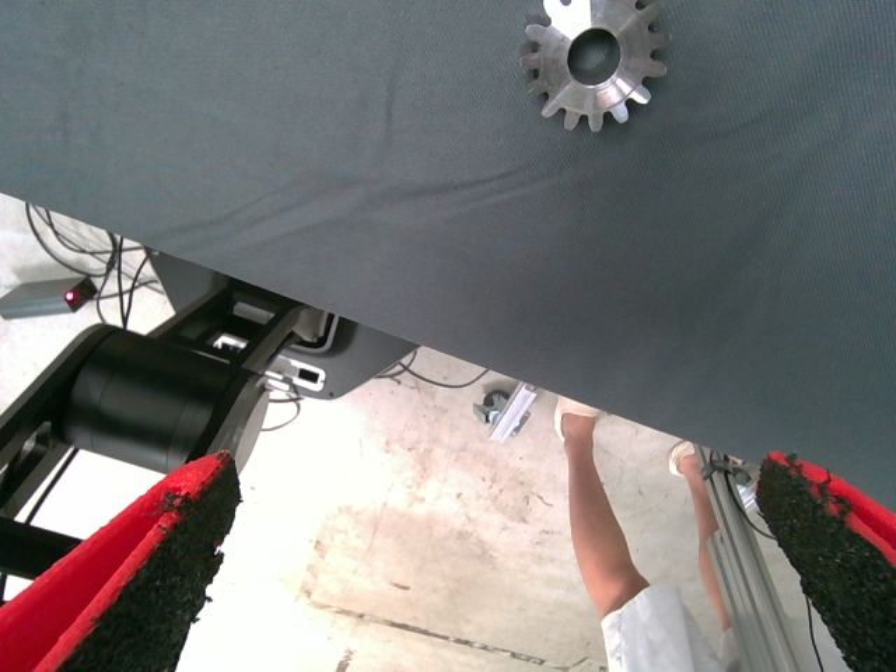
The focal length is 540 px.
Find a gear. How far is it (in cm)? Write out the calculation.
Position in the image: (552, 42)
Edge pixels: (522, 65), (664, 65)
Apparent size = 664 - 522 = 142 px
Physical size: about 4.1 cm
Depth = focal length * physical size / apparent size = 540 * 4.1 / 142 = 15.6 cm
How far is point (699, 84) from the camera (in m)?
0.18
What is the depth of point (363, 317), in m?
0.25
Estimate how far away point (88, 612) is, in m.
0.06
